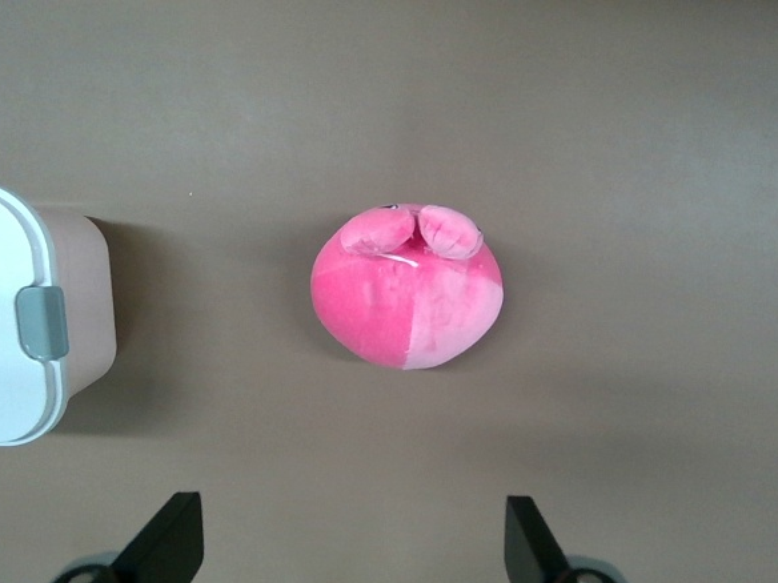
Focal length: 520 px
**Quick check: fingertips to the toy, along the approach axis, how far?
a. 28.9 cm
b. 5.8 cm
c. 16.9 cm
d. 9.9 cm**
a

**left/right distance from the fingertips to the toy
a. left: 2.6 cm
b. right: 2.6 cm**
b

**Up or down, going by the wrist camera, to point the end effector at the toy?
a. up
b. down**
a

